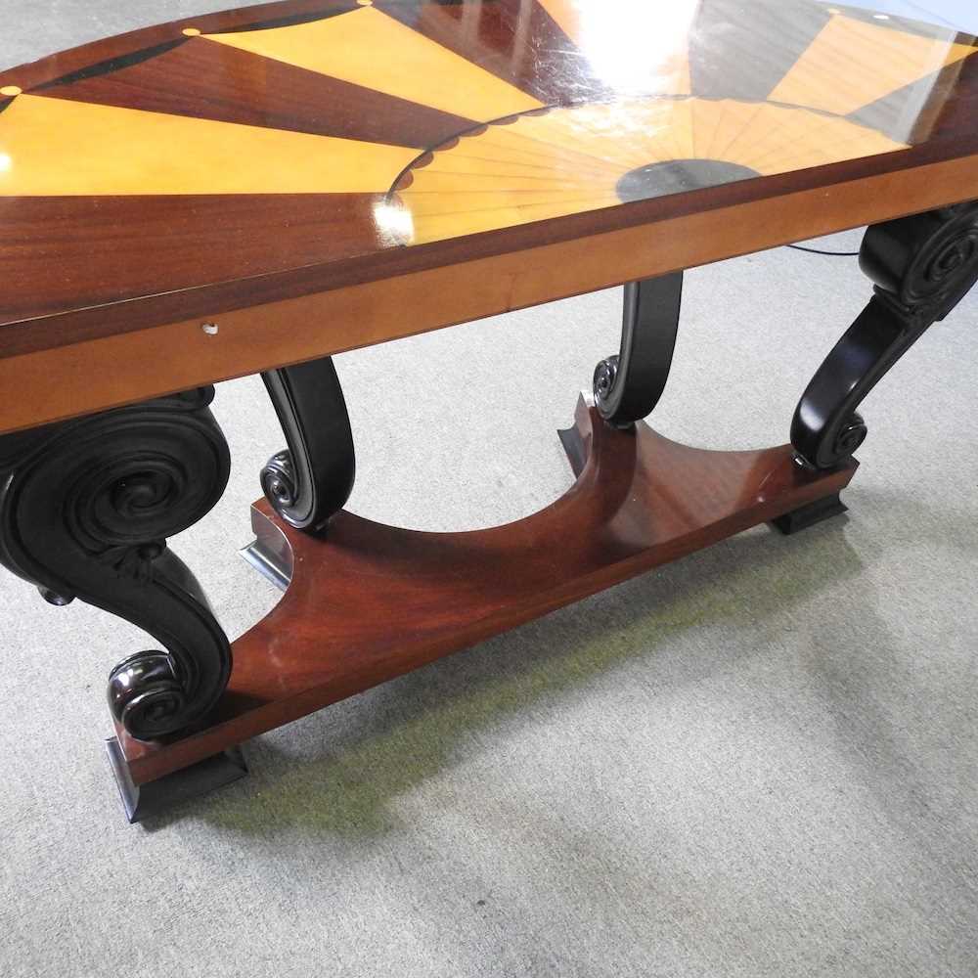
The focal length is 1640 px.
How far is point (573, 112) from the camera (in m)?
1.913
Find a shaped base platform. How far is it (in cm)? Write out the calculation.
Pixel: (476, 574)
Endpoints: (118, 733), (852, 463)
Size in the image = √((852 - 118)² + (733 - 463)²) = 782 px
Real size ≈ 106.7 cm
Distance = focal length · real size / size in the image = 1640 · 106.7 / 782 = 223.8 cm
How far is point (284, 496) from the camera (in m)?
2.238
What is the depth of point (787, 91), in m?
2.014
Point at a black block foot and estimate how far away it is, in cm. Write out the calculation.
Pixel: (173, 782)
Endpoints: (119, 789), (246, 770)
Size in the image = √((246 - 119)² + (789 - 770)²) = 128 px
Real size ≈ 16.0 cm
Distance = focal length · real size / size in the image = 1640 · 16.0 / 128 = 205.0 cm
